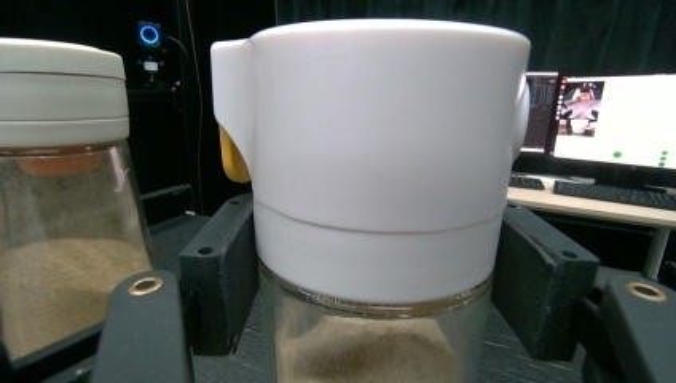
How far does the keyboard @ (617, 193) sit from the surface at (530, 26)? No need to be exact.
83 centimeters.
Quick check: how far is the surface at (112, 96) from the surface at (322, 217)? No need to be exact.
11 centimeters.
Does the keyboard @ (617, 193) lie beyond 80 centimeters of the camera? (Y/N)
Y.
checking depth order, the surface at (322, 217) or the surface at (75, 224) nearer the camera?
The surface at (322, 217).
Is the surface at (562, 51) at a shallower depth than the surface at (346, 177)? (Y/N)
N.
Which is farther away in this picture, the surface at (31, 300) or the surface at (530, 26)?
The surface at (530, 26).
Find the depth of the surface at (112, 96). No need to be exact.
13 centimeters.
